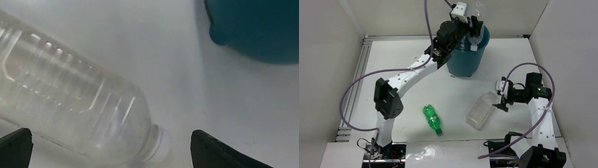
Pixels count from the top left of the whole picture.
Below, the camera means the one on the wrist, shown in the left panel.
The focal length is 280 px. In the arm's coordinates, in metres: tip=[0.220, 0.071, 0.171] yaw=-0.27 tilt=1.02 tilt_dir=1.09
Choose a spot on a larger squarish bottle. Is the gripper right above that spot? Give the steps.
Larger squarish bottle: at (37, 81)
Going straight down, the gripper lands at: (78, 133)
Gap right in the picture ≈ -0.036 m
Gap up in the picture ≈ 0.043 m
Picture right, in the arm's axes = (cos(yaw), sin(yaw)) = (cos(-0.27), sin(-0.27)) = (0.964, -0.267)
Picture up, in the arm's axes = (-sin(yaw), cos(yaw)) = (0.267, 0.964)
Move = gap right × picture right + gap up × picture up = -0.036 × (0.964, -0.267) + 0.043 × (0.267, 0.964) = (-0.023, 0.051) m
Goal = tip + move = (0.220, 0.071) + (-0.023, 0.051) = (0.197, 0.122) m
Length of the move = √((-0.023)² + 0.051²) = 0.056 m
Lined up (within 0.02 m)? 0.056 ≥ 0.02, so no
